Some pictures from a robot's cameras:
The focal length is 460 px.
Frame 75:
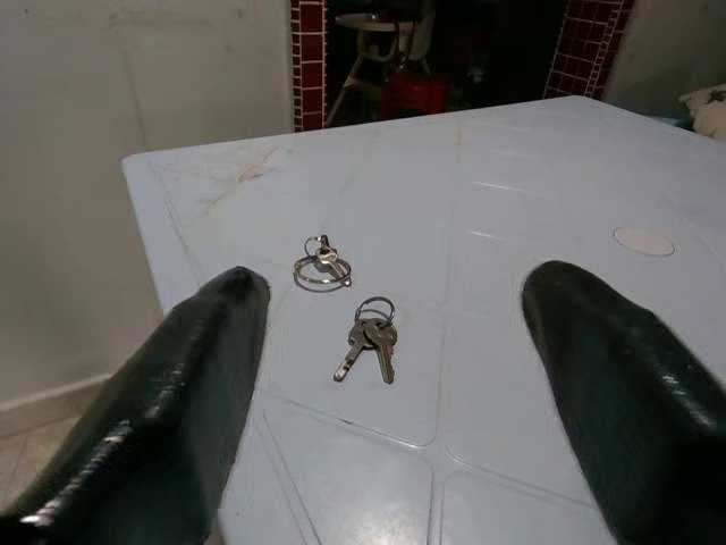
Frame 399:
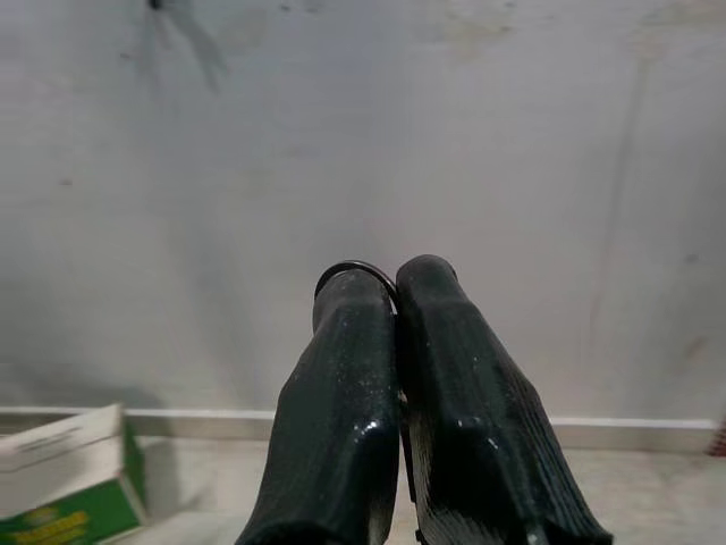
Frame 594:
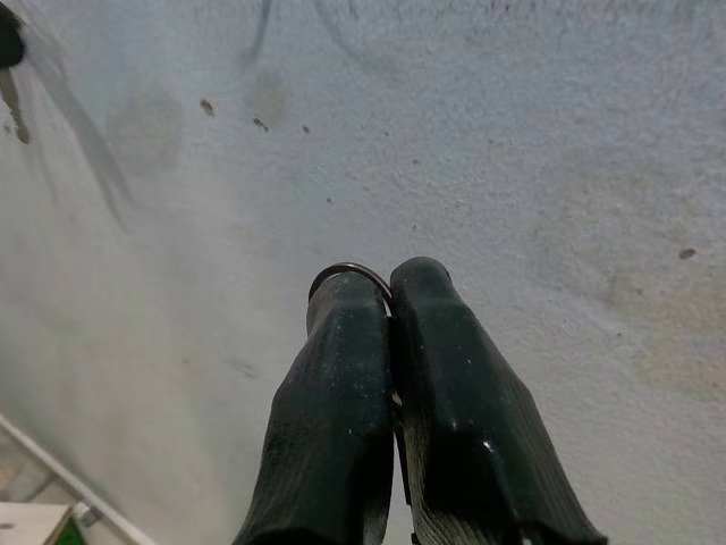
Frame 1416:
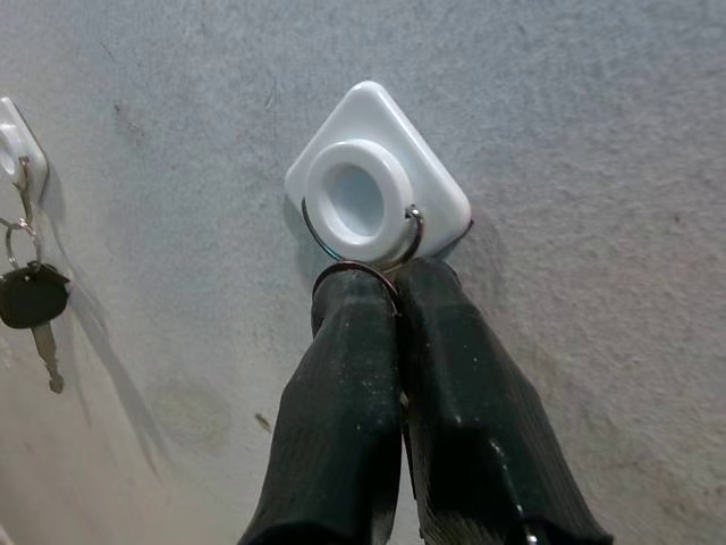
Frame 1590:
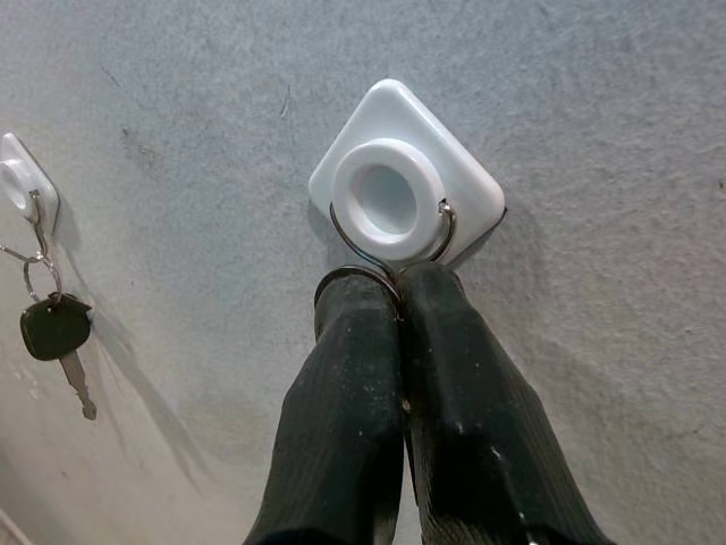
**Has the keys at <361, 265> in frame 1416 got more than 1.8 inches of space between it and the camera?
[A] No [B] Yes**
B

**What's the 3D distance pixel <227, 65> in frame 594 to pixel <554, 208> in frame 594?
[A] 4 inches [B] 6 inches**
B

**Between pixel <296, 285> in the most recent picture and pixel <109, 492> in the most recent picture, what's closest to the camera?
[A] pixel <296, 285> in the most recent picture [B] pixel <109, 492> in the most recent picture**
A

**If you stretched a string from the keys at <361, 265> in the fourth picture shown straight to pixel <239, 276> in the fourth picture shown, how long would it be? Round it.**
3 inches

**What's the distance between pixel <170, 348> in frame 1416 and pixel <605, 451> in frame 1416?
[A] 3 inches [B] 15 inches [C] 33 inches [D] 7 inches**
D

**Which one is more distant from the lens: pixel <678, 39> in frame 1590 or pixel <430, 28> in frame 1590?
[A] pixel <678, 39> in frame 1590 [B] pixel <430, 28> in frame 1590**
B

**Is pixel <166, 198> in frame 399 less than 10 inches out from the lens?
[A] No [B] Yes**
A

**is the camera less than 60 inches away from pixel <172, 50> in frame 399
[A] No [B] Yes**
B

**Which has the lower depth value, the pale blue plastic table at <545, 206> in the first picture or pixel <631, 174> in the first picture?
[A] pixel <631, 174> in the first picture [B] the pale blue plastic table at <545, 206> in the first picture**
B

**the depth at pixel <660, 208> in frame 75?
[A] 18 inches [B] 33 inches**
A

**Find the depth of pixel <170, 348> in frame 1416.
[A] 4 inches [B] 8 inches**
B

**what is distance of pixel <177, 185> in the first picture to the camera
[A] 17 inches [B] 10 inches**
A

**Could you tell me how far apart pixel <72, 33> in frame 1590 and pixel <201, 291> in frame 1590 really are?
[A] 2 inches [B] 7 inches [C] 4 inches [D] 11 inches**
C

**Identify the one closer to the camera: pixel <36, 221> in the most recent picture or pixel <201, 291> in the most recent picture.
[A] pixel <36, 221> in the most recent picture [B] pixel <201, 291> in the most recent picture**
B

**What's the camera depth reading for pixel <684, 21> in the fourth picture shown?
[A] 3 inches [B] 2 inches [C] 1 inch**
A

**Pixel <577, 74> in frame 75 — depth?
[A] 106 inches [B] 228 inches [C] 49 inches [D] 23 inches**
C

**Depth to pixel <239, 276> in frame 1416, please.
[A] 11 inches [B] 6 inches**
B

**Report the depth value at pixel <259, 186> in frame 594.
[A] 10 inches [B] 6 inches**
A

